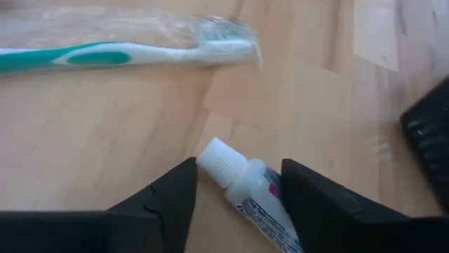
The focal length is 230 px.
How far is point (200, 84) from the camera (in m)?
0.130
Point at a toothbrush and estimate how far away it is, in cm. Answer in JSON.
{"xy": [226, 46], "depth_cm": 13.3}
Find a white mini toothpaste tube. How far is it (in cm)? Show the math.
Location: (243, 176)
Edges: (207, 146), (291, 222)
Span in the image = √((291 - 207)² + (222 - 146)²) = 113 px
Real span ≈ 4.8 cm
Distance = focal length · real span / span in the image = 230 · 4.8 / 113 = 9.8 cm
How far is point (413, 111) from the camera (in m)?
0.140
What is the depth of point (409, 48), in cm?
18.9
